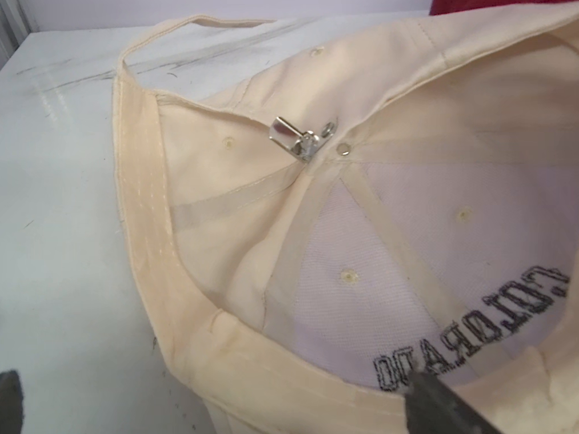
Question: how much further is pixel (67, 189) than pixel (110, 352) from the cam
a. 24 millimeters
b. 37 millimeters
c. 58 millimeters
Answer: c

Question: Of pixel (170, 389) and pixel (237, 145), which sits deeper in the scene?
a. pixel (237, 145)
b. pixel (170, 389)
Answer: a

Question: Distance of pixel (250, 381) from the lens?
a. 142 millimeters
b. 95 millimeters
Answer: a

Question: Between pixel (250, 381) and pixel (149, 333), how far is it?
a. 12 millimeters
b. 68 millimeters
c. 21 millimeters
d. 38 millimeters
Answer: b

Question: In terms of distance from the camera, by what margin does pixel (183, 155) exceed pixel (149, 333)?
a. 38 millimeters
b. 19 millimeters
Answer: a

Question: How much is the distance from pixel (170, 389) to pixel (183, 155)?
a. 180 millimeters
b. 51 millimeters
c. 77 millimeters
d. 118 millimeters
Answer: d

